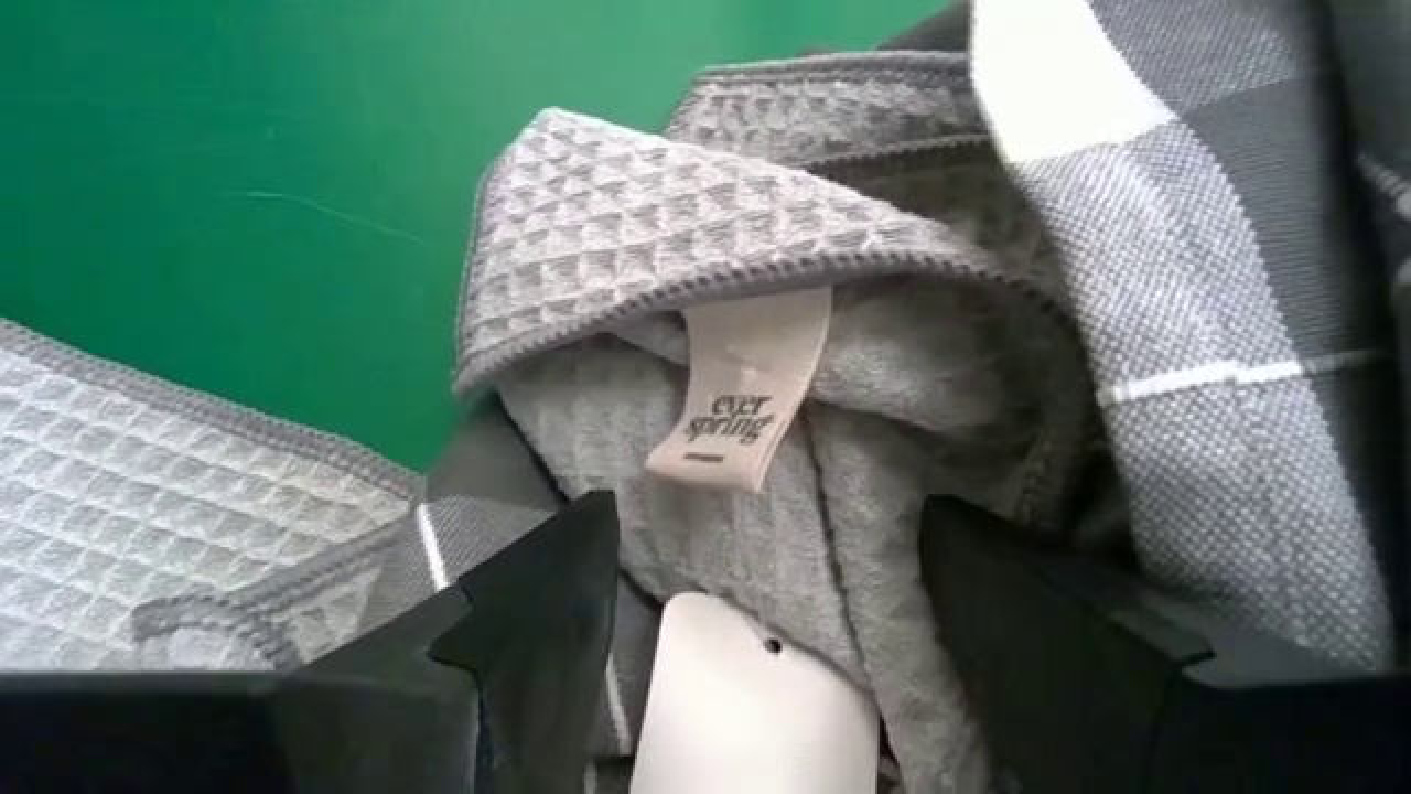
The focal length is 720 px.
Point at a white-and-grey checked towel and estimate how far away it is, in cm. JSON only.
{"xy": [1193, 263], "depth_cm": 7.2}
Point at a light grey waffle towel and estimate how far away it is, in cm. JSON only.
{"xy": [838, 442], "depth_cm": 11.0}
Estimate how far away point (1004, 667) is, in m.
0.084
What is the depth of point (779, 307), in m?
0.107
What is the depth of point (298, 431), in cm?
15.1
